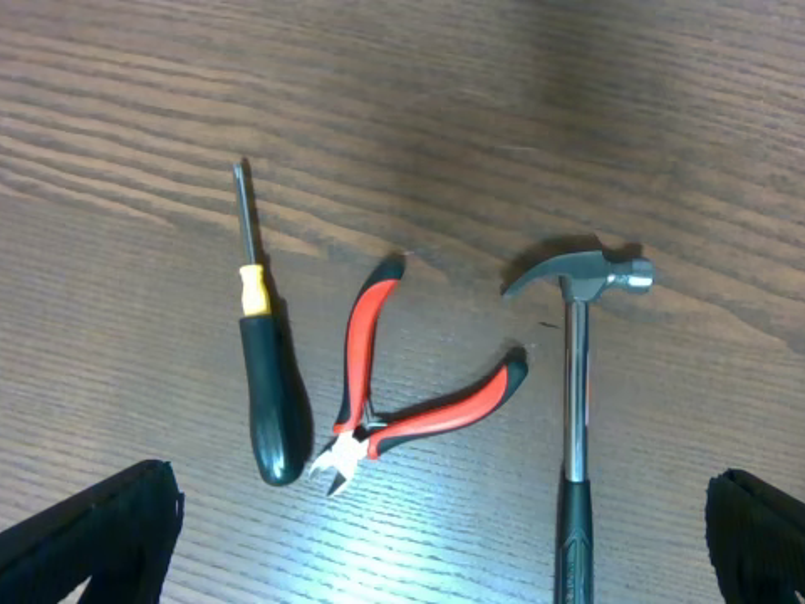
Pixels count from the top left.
Operator: Under 24cm from my fingertips to the hammer?
Robot: Yes.
Operator: The screwdriver, left or right of the fingertips, and how much (cm)? Count left as positive.
Robot: +7.2
